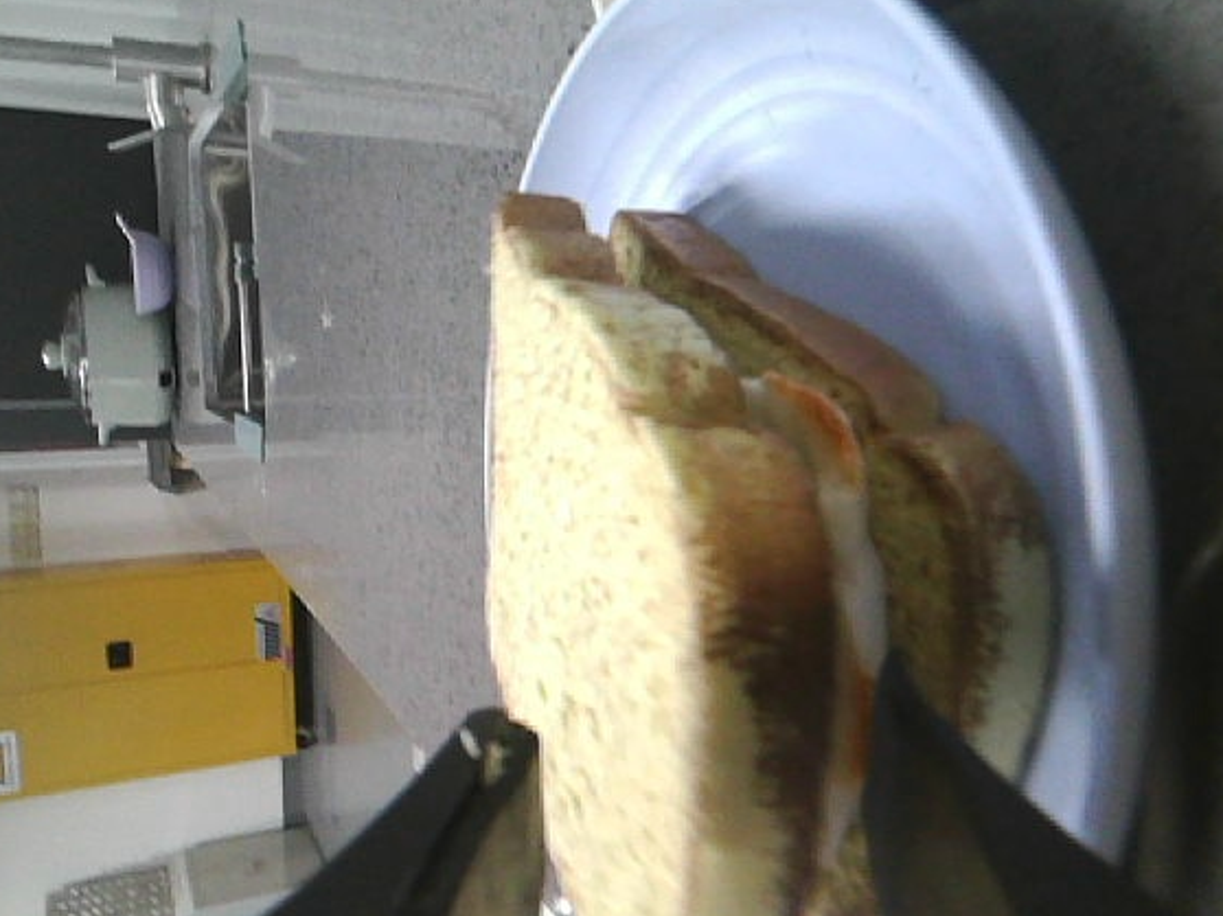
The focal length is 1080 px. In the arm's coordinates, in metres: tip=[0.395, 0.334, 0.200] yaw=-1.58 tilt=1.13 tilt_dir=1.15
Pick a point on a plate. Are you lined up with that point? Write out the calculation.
Plate: pixel (816, 121)
Going straight down, the gripper lands at: (789, 772)
Gap right in the image ~ -0.063 m, ignoring height (the point only appears right of the landing spot because of the viewpoint)
Gap up in the image ~ 0.100 m
Image right, in the arm's axes = (cos(yaw), sin(yaw)) = (cos(-1.58), sin(-1.58)) = (-0.009, -1.000)
Image up, in the arm's axes = (-sin(yaw), cos(yaw)) = (1.000, -0.009)
Move = gap right * image right + gap up * image up = -0.063 * (-0.009, -1.000) + 0.100 * (1.000, -0.009) = (0.101, 0.062) m
Target = tip + move = (0.395, 0.334) + (0.101, 0.062) = (0.496, 0.396) m
Length of the move = sqrt(0.101**2 + 0.062**2) = 0.119 m
Lined up (within 0.02 m)? 0.119 >= 0.02, so no
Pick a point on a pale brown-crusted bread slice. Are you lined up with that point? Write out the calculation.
Pale brown-crusted bread slice: pixel (660, 579)
Going straight down, the gripper lands at: (789, 772)
Gap right in the image ~ -0.014 m
Gap up in the image ~ 0.022 m
Image right, in the arm's axes = (cos(yaw), sin(yaw)) = (cos(-1.58), sin(-1.58)) = (-0.009, -1.000)
Image up, in the arm's axes = (-sin(yaw), cos(yaw)) = (1.000, -0.009)
Move = gap right * image right + gap up * image up = -0.014 * (-0.009, -1.000) + 0.022 * (1.000, -0.009) = (0.022, 0.014) m
Target = tip + move = (0.395, 0.334) + (0.022, 0.014) = (0.417, 0.348) m
Length of the move = sqrt(0.022**2 + 0.014**2) = 0.026 m
Lined up (within 0.02 m)? 0.026 >= 0.02, so no
